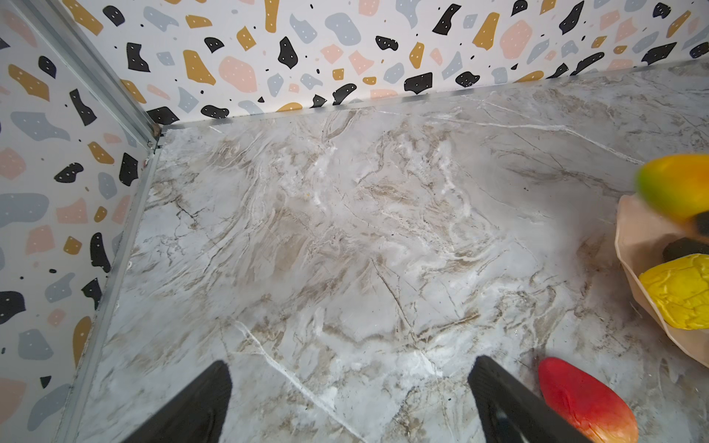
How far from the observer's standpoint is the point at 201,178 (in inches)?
15.57

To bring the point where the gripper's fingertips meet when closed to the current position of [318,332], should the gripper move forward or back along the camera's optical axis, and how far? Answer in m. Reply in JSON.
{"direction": "forward", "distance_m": 0.192}

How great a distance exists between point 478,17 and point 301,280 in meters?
0.49

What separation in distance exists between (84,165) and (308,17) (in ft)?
1.28

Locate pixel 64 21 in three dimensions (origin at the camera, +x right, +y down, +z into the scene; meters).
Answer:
(-0.380, -0.264, 0.330)

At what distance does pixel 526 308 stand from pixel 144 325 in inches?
17.87

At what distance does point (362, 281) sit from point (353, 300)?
0.03m

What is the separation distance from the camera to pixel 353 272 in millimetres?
318

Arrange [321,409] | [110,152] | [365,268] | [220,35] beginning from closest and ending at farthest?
[321,409], [365,268], [220,35], [110,152]

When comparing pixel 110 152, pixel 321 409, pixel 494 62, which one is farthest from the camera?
pixel 494 62

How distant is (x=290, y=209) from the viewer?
1.194ft

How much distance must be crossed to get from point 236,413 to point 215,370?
22.2cm

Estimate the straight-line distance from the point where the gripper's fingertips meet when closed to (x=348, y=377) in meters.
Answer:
0.19

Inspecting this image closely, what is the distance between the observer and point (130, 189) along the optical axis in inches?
17.12

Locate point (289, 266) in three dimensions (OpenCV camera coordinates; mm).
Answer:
(-79, 42, 324)

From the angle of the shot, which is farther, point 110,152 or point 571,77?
point 571,77

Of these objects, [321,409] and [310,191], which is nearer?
[321,409]

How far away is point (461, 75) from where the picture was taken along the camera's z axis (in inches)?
19.26

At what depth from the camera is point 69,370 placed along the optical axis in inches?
12.17

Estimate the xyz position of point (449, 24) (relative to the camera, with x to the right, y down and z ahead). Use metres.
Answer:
(0.167, -0.326, 0.415)

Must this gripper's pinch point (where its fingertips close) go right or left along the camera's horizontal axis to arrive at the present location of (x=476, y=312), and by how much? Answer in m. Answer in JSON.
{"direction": "right", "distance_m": 0.149}

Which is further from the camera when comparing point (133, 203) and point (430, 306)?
point (133, 203)

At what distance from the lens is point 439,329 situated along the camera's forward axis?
28.3cm

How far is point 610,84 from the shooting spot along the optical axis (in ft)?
1.54

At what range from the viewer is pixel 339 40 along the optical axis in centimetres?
40.9

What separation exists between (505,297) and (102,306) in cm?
54.4

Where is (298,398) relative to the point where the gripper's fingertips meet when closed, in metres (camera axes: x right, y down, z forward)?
(-0.052, 0.110, 0.163)
